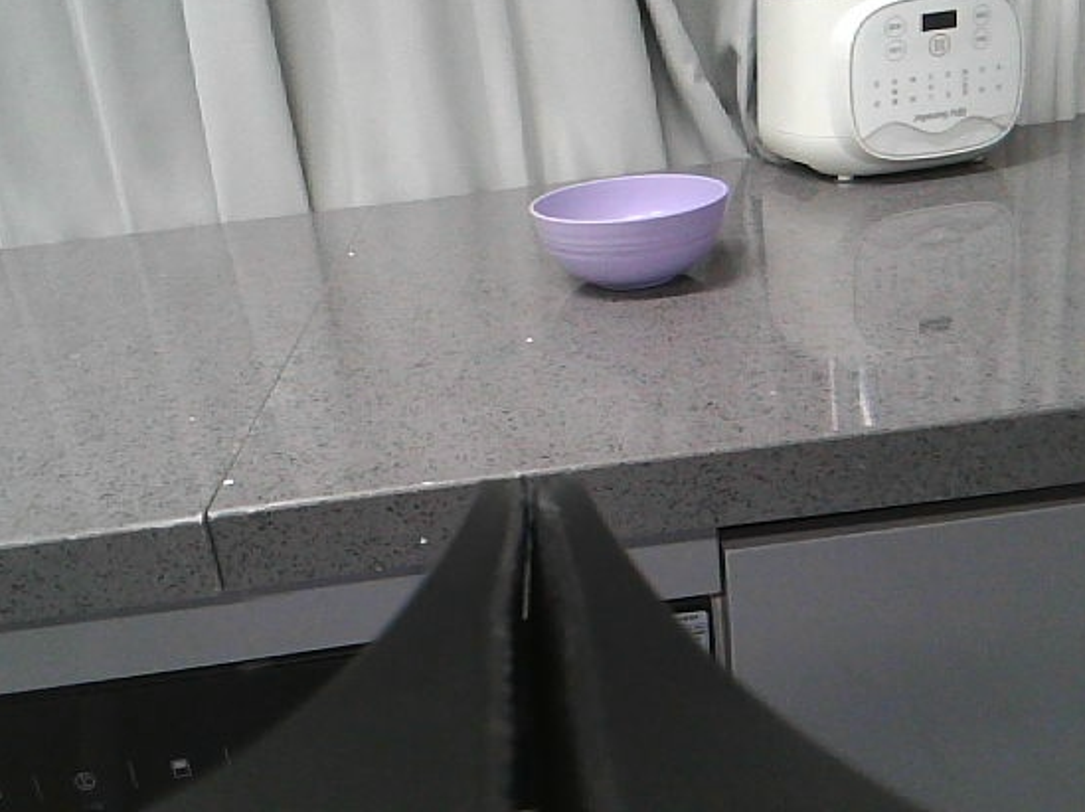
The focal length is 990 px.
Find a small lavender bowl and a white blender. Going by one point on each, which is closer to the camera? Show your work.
Small lavender bowl: pixel (623, 234), depth ≈ 61.2 cm
White blender: pixel (886, 12), depth ≈ 81.1 cm
Comparison: 61.2 < 81.1
Answer: small lavender bowl
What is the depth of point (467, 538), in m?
0.100
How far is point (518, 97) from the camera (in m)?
1.043
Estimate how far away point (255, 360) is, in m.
0.624
